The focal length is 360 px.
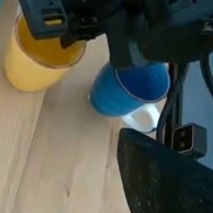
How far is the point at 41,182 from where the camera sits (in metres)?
0.492

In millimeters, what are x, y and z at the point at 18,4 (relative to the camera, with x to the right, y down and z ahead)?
(-137, -158, 531)

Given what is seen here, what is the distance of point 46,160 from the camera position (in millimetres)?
507

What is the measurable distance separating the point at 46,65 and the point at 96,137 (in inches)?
7.57

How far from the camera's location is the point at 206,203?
0.226ft

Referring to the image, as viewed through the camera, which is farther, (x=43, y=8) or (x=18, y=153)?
(x=18, y=153)

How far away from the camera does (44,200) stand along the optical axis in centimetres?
48.6

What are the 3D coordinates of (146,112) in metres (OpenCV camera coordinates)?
(0.061, 0.009, 0.616)

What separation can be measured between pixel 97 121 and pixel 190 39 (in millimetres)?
314

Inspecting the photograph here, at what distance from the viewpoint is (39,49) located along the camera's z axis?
424 mm

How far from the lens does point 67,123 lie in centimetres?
54.5

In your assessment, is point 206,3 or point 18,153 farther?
point 18,153

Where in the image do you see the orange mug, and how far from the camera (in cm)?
(37, 58), 42.6 cm

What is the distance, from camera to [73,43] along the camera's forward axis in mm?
384

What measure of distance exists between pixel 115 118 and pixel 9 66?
0.212 m

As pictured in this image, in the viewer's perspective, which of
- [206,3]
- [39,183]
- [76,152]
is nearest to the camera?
[206,3]

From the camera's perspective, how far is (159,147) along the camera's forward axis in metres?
0.096

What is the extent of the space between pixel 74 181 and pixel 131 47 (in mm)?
250
